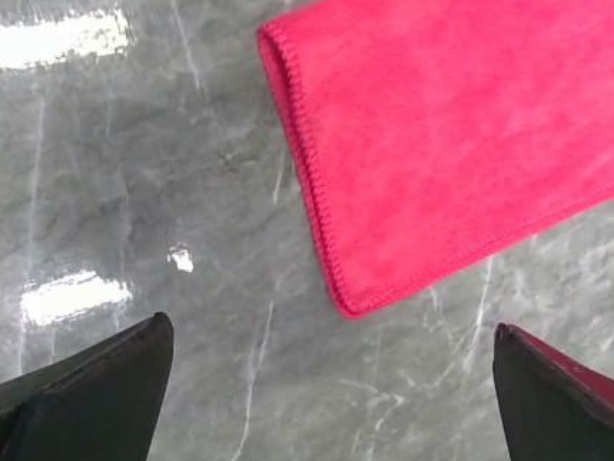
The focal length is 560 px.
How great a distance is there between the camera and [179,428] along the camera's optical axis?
27.6 cm

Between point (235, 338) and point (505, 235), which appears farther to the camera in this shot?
point (505, 235)

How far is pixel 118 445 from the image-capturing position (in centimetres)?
11.7

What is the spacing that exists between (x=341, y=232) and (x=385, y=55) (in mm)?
86

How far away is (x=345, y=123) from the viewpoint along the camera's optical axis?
264mm

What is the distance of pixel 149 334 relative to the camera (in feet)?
0.446

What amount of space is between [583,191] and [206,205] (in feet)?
0.717

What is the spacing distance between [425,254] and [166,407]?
0.152 metres

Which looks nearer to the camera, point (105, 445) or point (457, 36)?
point (105, 445)

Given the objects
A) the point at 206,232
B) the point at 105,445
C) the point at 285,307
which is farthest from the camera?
the point at 285,307

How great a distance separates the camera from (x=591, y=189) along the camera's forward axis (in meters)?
0.324

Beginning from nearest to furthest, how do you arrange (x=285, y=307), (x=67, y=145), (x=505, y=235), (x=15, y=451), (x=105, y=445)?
(x=15, y=451) < (x=105, y=445) < (x=67, y=145) < (x=285, y=307) < (x=505, y=235)

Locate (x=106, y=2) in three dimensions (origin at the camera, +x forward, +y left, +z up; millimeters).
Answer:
(228, 77, 88)

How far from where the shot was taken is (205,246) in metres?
0.261

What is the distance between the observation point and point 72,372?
0.343ft

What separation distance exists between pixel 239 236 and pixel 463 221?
12.0 cm

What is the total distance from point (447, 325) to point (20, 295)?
0.216 m

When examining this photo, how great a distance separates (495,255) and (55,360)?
234 mm

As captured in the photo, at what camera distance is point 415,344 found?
1.024 feet

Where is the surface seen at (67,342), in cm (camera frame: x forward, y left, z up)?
(25.1, 10.4, -5.0)

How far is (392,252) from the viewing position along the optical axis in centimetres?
28.9

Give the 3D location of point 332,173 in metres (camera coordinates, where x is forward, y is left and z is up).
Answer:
(0.267, -0.013, 0.026)

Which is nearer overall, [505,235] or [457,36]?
[457,36]
